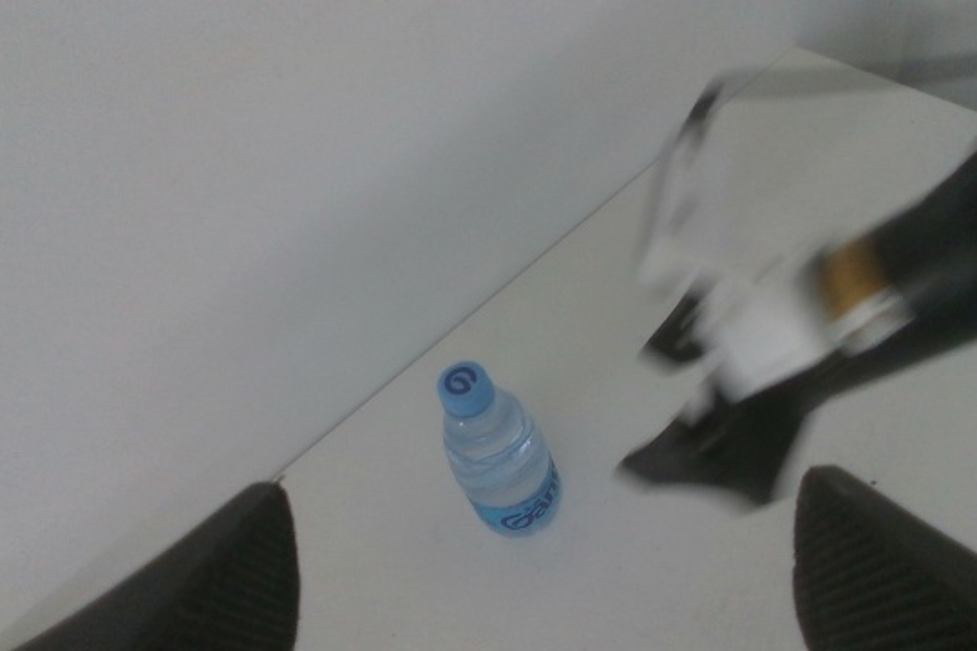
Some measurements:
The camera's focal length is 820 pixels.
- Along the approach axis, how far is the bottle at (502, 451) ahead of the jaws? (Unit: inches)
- 13.9 in.
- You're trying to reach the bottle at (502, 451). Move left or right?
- Left.
